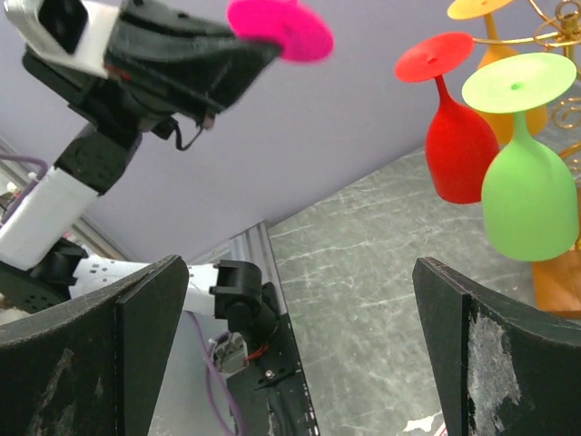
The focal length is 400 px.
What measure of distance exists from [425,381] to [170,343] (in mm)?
447

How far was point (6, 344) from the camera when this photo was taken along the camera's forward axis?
7.0 centimetres

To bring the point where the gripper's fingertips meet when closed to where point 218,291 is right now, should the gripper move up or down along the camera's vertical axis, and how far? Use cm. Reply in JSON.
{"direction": "down", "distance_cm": 8.4}

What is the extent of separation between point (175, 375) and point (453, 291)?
69.1 cm

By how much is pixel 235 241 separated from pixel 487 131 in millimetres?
615

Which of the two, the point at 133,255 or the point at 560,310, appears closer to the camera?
the point at 560,310

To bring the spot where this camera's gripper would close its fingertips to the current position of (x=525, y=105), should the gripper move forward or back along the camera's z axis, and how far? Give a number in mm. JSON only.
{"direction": "forward", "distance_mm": 108}

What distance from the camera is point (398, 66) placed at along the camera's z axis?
0.383 m

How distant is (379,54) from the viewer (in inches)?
29.07

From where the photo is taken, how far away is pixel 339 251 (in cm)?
73.1

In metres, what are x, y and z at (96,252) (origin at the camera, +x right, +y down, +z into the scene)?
(-0.392, 0.069, 0.821)

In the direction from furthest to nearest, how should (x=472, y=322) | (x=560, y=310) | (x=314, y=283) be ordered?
(x=314, y=283) → (x=560, y=310) → (x=472, y=322)

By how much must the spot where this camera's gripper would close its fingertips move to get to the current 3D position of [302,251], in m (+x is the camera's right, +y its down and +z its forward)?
(0.022, 0.047, 0.629)

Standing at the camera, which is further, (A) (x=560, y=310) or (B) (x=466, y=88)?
(A) (x=560, y=310)

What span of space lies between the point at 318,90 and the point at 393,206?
267 mm

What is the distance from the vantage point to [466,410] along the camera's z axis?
0.097m

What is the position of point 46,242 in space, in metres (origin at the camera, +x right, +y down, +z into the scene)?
(-0.282, 0.028, 0.472)

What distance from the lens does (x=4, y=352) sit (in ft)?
0.215

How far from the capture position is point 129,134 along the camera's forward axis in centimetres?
40.7

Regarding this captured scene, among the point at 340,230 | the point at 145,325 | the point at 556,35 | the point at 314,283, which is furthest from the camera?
the point at 340,230

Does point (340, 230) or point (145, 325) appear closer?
point (145, 325)

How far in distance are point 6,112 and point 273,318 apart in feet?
1.853

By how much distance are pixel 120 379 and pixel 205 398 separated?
592 millimetres

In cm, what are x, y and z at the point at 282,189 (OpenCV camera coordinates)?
(-1.5, -6.2, 86.5)

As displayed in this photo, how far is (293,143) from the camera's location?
0.808 metres

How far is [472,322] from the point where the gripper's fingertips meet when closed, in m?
0.071

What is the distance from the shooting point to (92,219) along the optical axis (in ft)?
2.693
